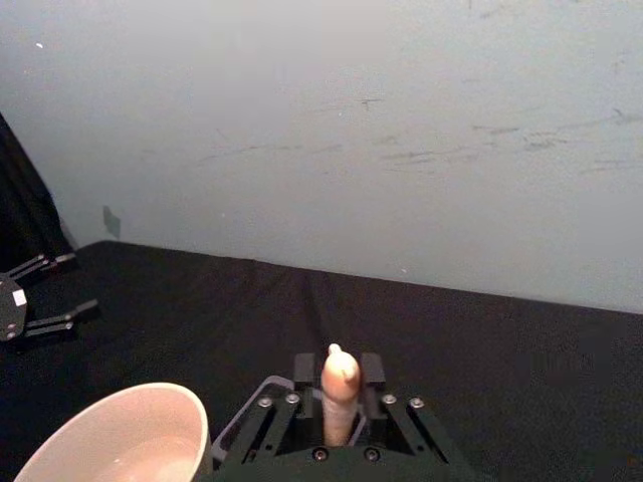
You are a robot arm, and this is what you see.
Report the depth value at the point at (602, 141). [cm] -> 32.0cm.
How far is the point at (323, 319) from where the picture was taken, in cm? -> 44.9cm.
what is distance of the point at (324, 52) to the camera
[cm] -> 40.1cm.
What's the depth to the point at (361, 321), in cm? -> 43.3cm.
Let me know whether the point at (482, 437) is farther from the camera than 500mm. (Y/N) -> N.
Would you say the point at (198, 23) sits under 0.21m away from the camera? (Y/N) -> N.
